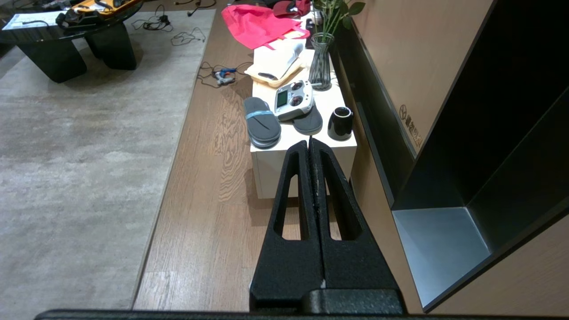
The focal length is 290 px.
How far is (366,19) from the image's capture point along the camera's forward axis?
3.376 feet

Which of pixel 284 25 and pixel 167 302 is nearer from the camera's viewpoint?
pixel 167 302

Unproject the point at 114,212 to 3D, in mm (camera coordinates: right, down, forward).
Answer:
(-772, 254, 1298)

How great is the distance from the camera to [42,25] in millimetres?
1627

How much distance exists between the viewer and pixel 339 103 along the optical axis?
1.169 m

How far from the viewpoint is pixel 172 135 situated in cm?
162.7

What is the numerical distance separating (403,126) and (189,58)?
1.857 metres

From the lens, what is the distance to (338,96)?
1205 millimetres

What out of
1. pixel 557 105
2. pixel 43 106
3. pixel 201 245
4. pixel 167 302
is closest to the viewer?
pixel 557 105

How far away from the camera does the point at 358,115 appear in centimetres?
116.2

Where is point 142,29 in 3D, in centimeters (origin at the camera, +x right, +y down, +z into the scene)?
(-123.5, -112.0, 251.4)

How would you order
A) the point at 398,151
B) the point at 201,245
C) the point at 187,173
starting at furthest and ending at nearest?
the point at 187,173 > the point at 201,245 > the point at 398,151

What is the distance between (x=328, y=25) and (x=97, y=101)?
1571mm

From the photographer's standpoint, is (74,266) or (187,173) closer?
(74,266)

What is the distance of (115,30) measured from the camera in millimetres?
1877

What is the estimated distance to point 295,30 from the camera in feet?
5.226

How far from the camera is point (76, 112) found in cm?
177.5

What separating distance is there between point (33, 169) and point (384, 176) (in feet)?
5.654

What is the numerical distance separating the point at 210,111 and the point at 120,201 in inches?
28.37

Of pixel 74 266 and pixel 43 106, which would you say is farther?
pixel 43 106

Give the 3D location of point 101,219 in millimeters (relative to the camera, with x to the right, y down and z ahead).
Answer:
(-815, 284, 1274)

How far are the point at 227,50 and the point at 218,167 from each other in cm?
118.7

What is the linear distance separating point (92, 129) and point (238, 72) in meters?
0.987
